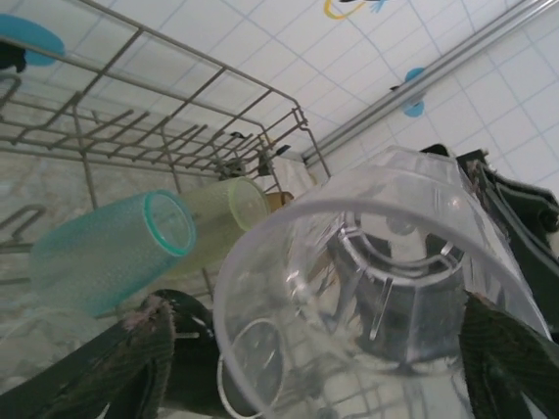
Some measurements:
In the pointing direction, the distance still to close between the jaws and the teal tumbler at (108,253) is 14 centimeters.
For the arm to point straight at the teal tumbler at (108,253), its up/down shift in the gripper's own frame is 9 centimeters down.
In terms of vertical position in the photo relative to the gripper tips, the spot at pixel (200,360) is further down.
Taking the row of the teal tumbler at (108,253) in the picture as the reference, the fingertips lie below it.
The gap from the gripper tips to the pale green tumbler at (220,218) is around 25 centimeters.
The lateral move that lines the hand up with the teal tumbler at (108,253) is 14 centimeters left.
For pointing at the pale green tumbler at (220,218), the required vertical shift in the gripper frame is down.
